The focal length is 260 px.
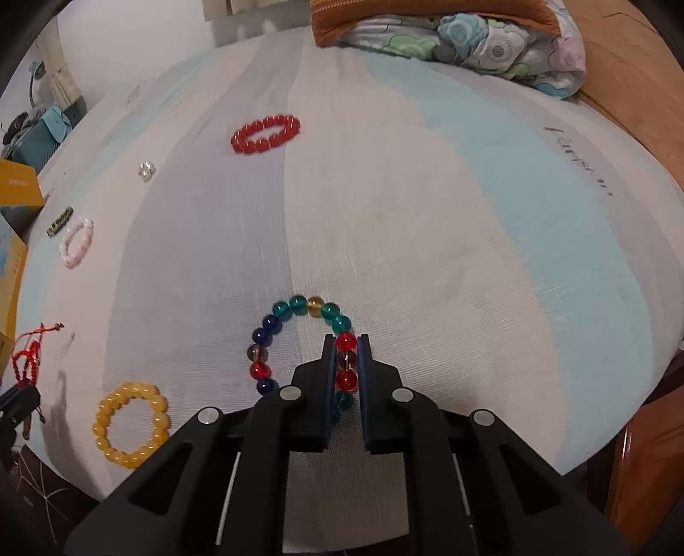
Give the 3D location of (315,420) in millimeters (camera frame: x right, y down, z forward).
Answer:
(-9, 40, 67)

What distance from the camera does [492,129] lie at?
0.238 m

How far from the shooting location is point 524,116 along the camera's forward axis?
0.892ft

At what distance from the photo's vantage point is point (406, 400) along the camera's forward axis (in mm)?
70

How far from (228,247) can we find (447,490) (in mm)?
172

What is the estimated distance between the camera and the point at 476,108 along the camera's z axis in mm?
273

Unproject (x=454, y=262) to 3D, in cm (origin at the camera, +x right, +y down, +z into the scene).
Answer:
(6.4, -1.0, 15.1)

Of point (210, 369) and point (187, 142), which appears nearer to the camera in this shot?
point (210, 369)

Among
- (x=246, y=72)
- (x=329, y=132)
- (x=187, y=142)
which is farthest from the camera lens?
(x=246, y=72)

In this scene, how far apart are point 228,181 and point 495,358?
23.5 centimetres

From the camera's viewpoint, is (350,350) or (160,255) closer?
(350,350)

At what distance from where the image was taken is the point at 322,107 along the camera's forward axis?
10.66 inches

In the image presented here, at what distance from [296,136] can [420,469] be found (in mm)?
268

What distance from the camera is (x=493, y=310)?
0.135 meters

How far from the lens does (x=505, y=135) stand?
232 mm

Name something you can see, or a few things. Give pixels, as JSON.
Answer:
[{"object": "multicoloured bead bracelet", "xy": [295, 306]}]

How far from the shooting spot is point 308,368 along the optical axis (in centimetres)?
9.1

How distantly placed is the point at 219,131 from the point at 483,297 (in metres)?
0.325
